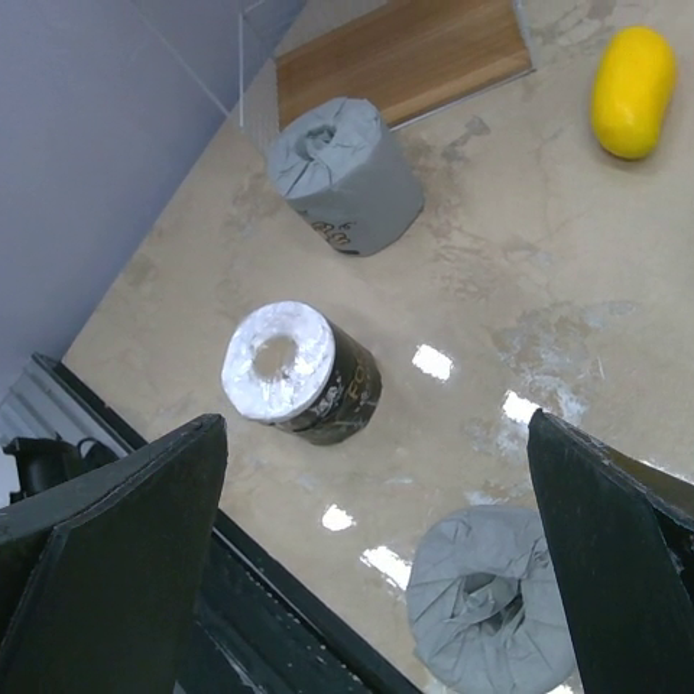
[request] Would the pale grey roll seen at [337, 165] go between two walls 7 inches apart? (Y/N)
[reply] Y
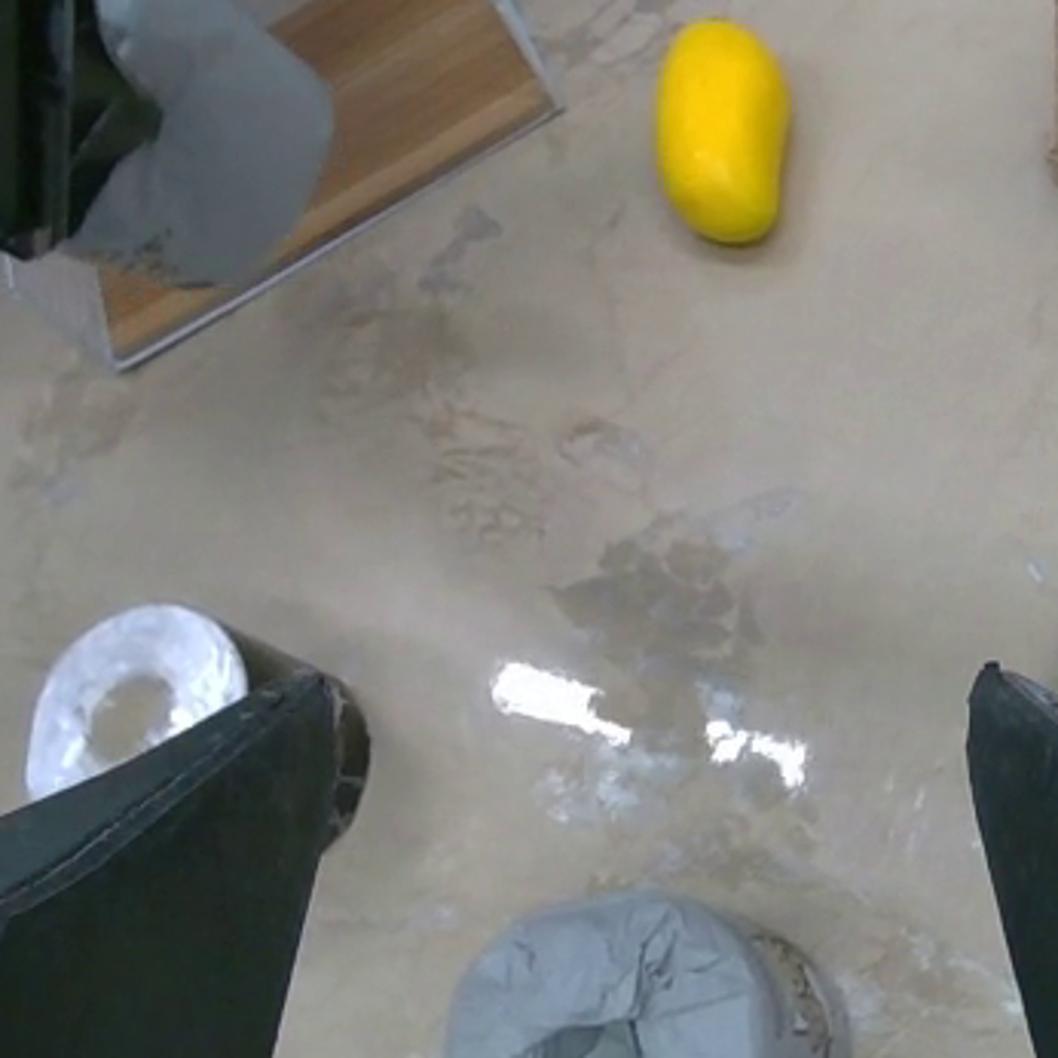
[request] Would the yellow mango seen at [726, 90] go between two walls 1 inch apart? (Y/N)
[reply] N
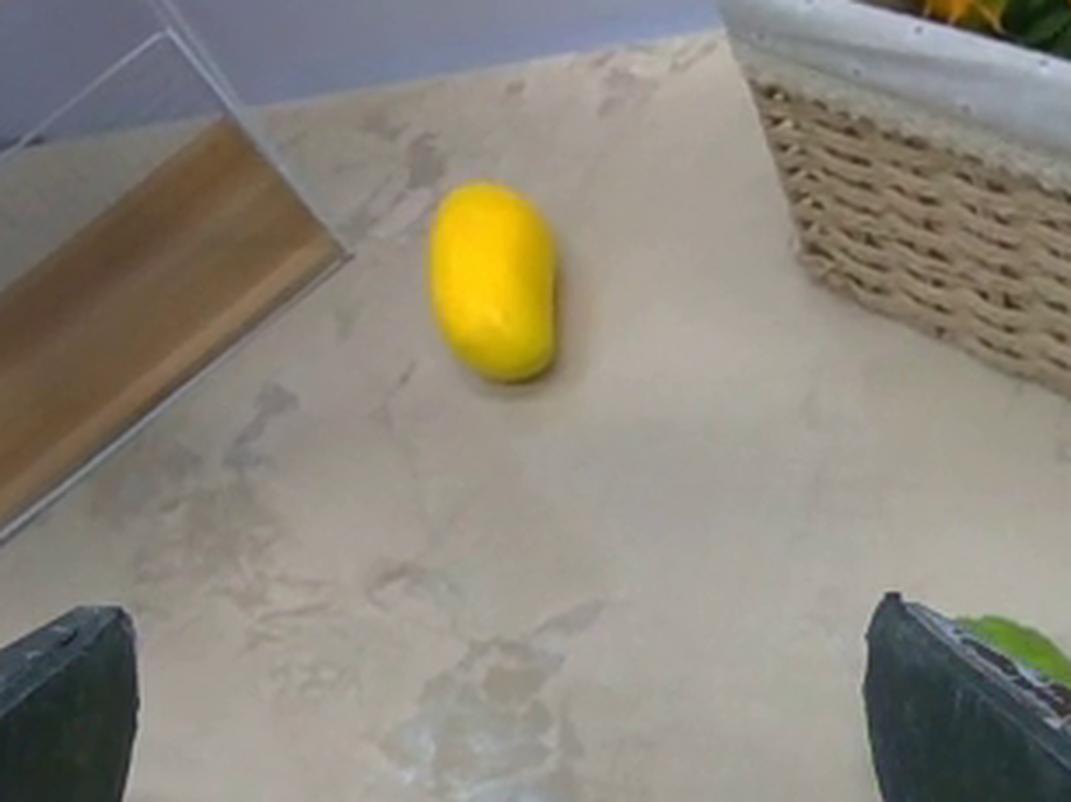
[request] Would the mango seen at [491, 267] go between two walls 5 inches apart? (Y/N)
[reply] Y
